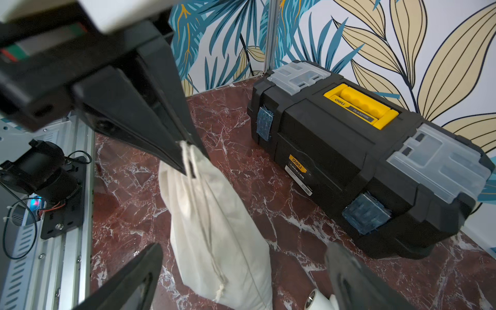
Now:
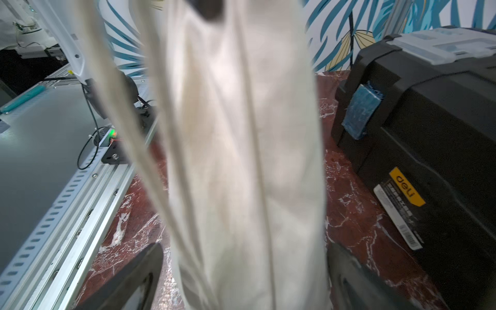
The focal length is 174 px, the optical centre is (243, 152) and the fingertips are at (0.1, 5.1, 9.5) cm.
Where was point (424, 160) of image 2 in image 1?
[300, 149]
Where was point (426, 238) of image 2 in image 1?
[312, 188]
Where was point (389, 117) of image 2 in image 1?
[279, 127]
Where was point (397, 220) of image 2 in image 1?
[299, 182]
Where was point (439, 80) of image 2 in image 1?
[295, 105]
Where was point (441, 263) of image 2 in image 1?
[320, 197]
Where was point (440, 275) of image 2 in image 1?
[321, 203]
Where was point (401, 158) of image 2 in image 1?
[290, 149]
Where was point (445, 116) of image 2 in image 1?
[301, 126]
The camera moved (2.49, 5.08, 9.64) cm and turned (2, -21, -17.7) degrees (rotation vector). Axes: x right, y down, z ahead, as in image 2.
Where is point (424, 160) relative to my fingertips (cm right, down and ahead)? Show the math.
Same point in image 1: (300, 149)
Lens distortion: small
Without the rotation = (300, 149) rotated by (-2, 21, 17.7) degrees = (380, 188)
Parallax in x = 380 - 424 = -44 px
Pixels from centre = 380 - 243 = 137 px
Depth = (focal length * move right - pixels from centre * move ahead) / parallax = (174 * 2.49 - 137 * 9.64) / (-44) = (433.26 - 1320.68) / (-44) = -887.42 / (-44) = 20.2 cm
Right of the camera = (x - centre x) * depth / focal length = (424 - 243) * 20.2 / 174 = 21.0 cm
Down from the camera = (y - centre y) * depth / focal length = (160 - 152) * 20.2 / 174 = 0.9 cm
Offset = (right, down, depth) - fingertips = (21.0, 0.9, 20.2) - (0.1, 5.1, 9.5) = (20.9, -4.2, 10.7) cm
Would closing now pinch that exact spot? no
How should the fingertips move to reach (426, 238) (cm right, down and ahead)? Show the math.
Same point in image 1: (312, 188)
Lens distortion: small
Without the rotation = (312, 188) rotated by (-2, 21, 17.7) degrees = (382, 240)
Parallax in x = 382 - 426 = -44 px
Pixels from centre = 382 - 243 = 139 px
Depth = (focal length * move right - pixels from centre * move ahead) / parallax = (174 * 2.49 - 139 * 9.64) / (-44) = (433.26 - 1339.96) / (-44) = -906.7 / (-44) = 20.6 cm
Right of the camera: about 21.7 cm
Down from the camera: about 9.5 cm
Offset = (right, down, depth) - fingertips = (21.7, 9.5, 20.6) - (0.1, 5.1, 9.5) = (21.6, 4.4, 11.1) cm
Would closing now pinch that exact spot? no
